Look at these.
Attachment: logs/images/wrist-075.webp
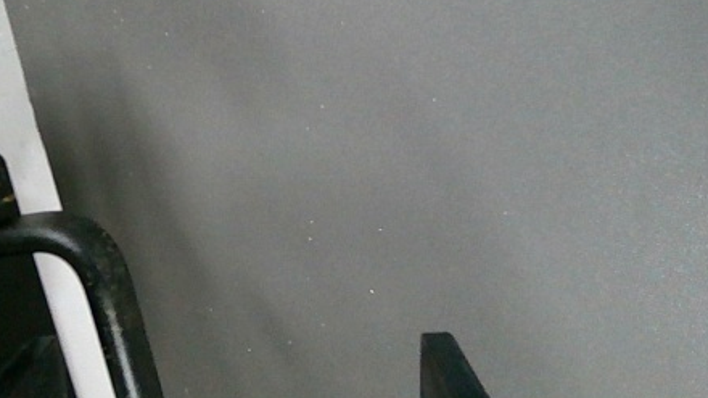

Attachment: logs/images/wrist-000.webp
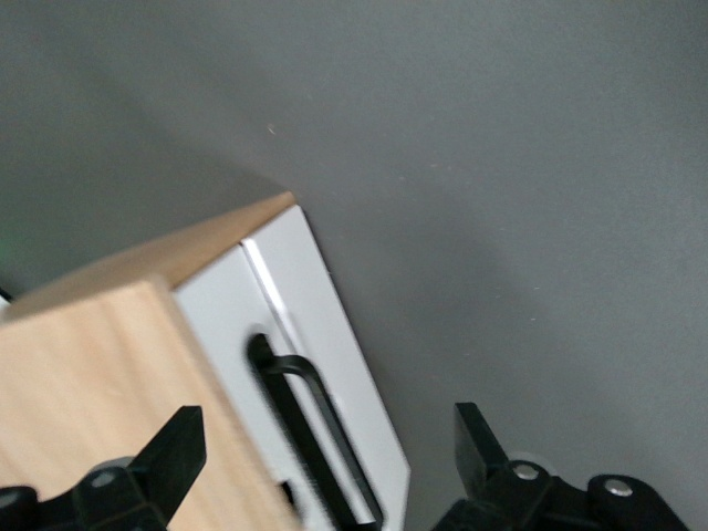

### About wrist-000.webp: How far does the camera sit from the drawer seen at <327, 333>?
0.378 metres.

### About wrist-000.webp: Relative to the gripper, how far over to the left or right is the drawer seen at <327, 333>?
0.017 metres left.

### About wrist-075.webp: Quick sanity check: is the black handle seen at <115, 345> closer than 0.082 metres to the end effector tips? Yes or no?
Yes.

